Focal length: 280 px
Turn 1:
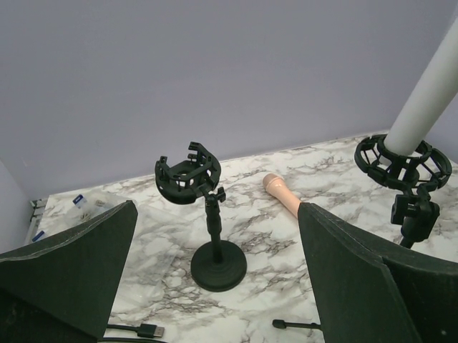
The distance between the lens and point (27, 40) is 53.3 cm.
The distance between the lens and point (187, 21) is 58.9 cm.
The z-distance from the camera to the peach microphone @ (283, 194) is 65.7 cm.
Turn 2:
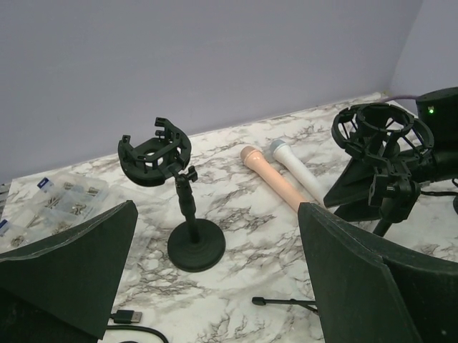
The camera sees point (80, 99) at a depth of 62.0 cm.
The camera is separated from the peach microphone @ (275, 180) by 60.9 cm.
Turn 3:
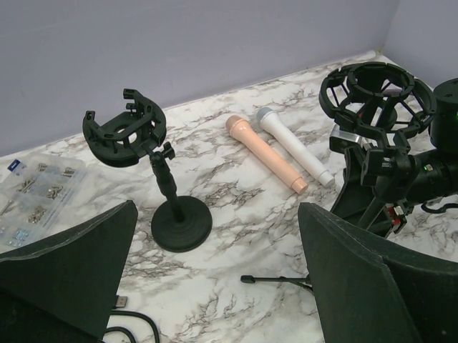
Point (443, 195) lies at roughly 30.5 cm from the camera.
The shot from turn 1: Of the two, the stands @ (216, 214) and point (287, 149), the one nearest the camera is the stands @ (216, 214).
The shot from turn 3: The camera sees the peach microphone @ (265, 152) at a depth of 57.0 cm.
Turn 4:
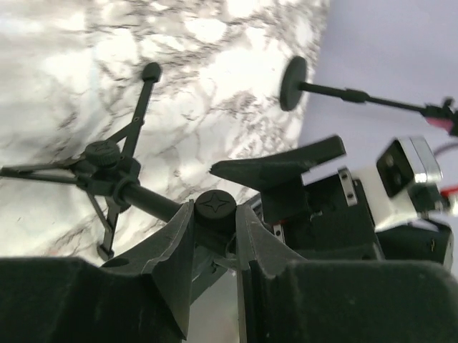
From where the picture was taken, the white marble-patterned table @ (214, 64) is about 34.2 cm away.
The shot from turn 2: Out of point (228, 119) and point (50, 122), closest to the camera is point (50, 122).
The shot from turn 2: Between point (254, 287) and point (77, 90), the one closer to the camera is point (254, 287).
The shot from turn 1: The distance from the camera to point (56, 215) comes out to 67.2 cm.
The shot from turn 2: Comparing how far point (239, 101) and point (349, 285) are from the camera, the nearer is point (349, 285).
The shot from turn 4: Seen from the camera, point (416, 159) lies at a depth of 21.2 cm.
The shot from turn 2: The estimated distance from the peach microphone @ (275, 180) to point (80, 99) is 46.8 cm.
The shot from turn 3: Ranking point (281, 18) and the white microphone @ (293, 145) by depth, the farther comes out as point (281, 18).
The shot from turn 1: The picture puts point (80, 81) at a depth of 60.2 cm.
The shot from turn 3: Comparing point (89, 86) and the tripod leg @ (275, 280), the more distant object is point (89, 86).
